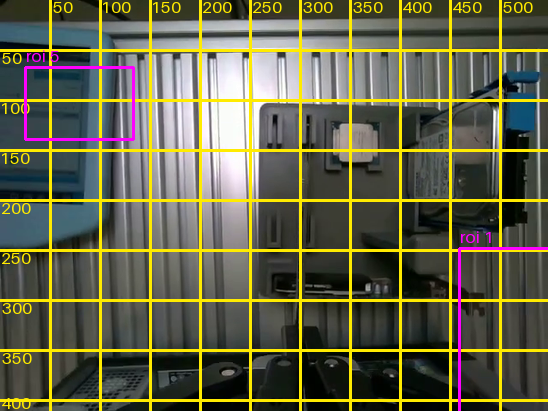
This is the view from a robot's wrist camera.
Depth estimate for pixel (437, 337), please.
Around 40 centimeters.
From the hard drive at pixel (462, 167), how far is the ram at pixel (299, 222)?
They're about 17 centimeters apart.
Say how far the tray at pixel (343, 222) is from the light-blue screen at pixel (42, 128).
33 centimeters
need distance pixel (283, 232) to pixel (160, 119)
About 19 centimeters.
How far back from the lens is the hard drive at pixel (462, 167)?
About 27 centimeters from the camera.
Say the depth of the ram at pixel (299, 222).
37 centimeters.
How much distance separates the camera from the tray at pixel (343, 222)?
The camera is 38 centimeters from the tray at pixel (343, 222).
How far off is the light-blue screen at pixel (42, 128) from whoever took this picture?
35 centimeters from the camera.
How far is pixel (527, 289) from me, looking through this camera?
40 centimeters.
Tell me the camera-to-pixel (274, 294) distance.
I'd estimate 35 centimeters.
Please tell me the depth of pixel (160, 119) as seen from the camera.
Maybe 38 centimeters.
